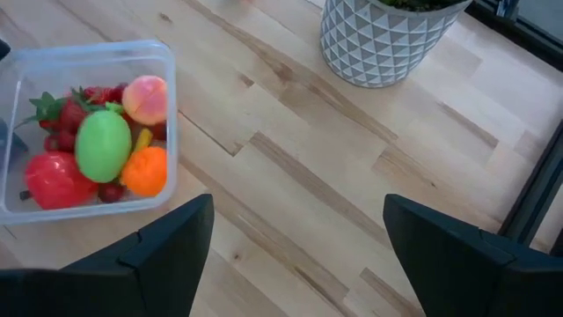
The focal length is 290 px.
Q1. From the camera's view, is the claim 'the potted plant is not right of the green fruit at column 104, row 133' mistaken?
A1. Yes

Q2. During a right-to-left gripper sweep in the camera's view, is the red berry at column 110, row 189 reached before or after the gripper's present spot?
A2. After

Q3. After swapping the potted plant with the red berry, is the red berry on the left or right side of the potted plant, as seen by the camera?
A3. Right

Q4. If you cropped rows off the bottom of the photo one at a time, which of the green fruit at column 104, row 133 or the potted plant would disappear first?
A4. The green fruit

